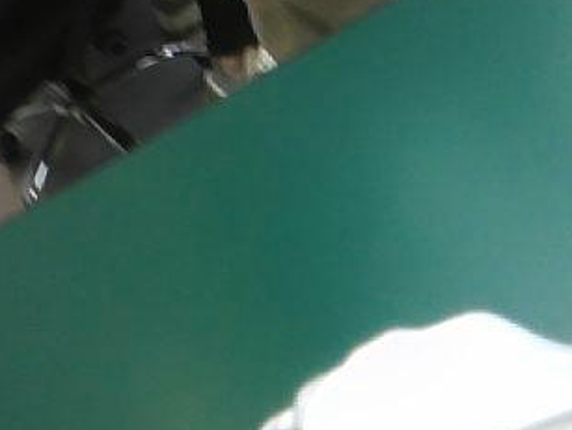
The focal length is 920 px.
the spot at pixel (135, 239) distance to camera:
60.0 centimeters.
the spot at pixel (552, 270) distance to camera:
45.4 centimeters.
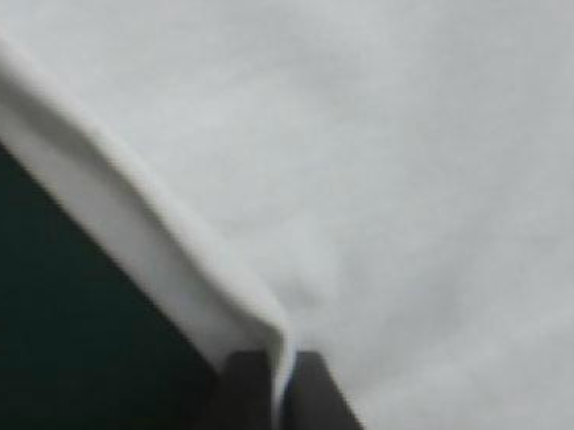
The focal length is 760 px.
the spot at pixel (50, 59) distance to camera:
10.2 centimeters.
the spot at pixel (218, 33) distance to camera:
11.1 centimeters.
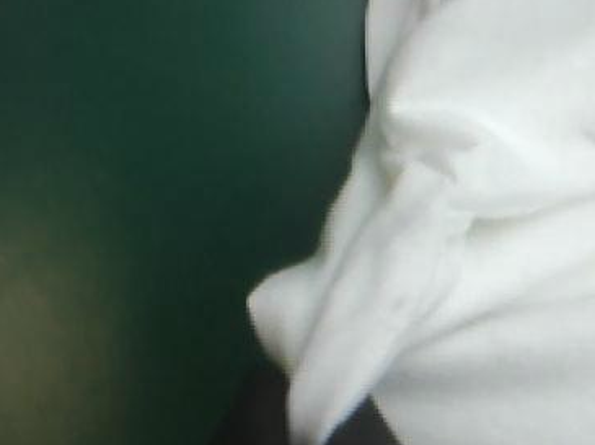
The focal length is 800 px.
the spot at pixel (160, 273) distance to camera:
20.1 centimeters.
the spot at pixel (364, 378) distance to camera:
11.2 centimeters.
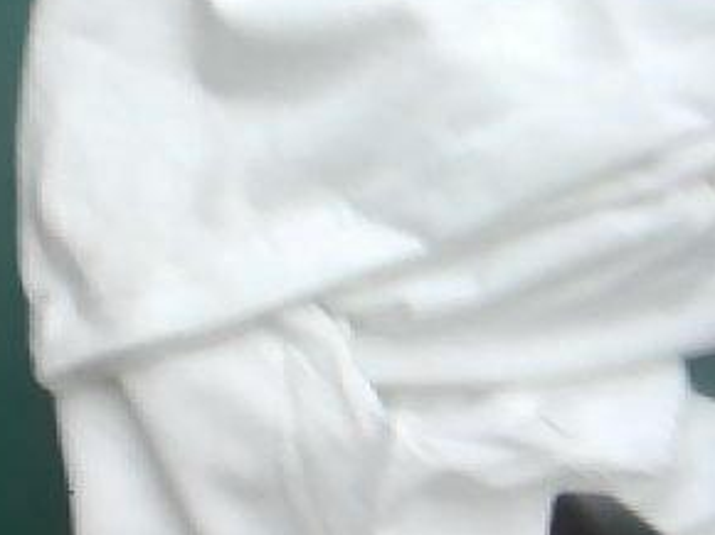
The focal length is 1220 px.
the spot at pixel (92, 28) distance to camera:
33.1 centimeters.
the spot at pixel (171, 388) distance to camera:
30.5 centimeters.
